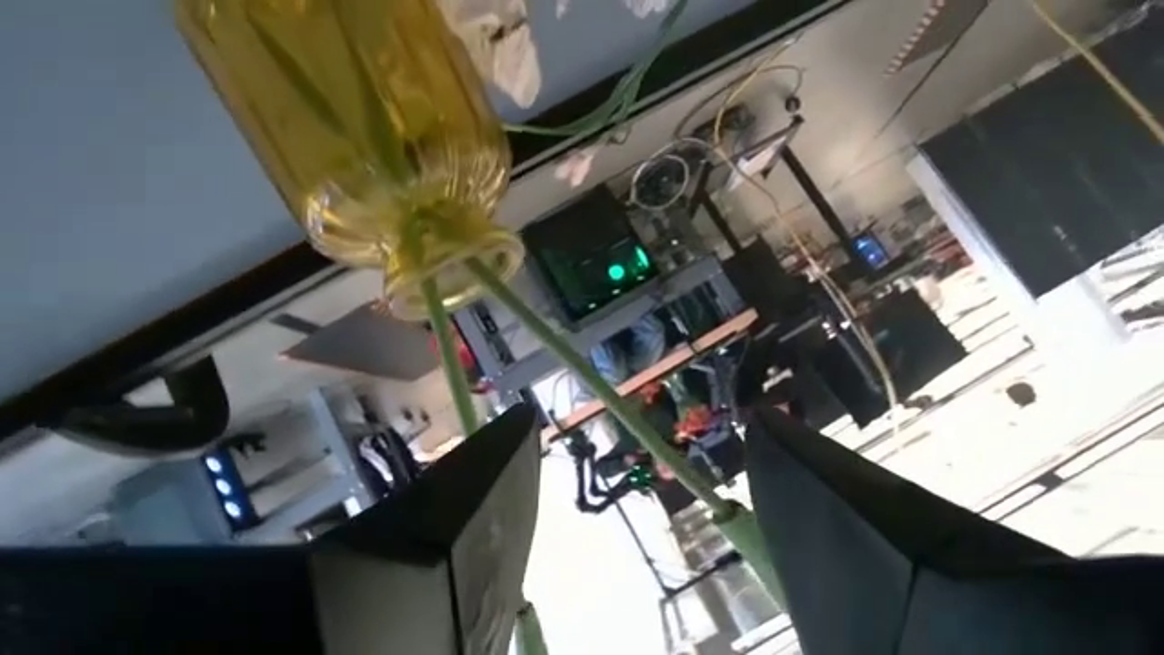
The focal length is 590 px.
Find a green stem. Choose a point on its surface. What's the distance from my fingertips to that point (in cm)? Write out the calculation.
Where the fingertips would meet: at (650, 433), depth: about 10.9 cm
Green stem: at (499, 288), depth: about 14.4 cm
Ahead = object depth - fingertip depth = 14.4 - 10.9 = 3.5 cm
Right of the fingertips: about -3.3 cm
Down from the fingertips: about -2.9 cm
Straight-line distance = sqrt(ahead^2 + right^2 + down^2) = sqrt(3.5^2 + (-3.3)^2 + (-2.9)^2) = 5.6 cm
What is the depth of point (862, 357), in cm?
258.1
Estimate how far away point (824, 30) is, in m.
2.38
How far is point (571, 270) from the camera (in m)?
2.59
